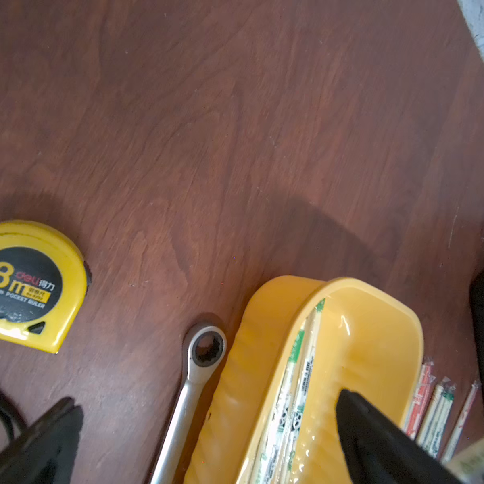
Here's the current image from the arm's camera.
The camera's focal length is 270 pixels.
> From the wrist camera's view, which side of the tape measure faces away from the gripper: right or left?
Left
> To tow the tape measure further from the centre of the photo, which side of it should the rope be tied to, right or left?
Left
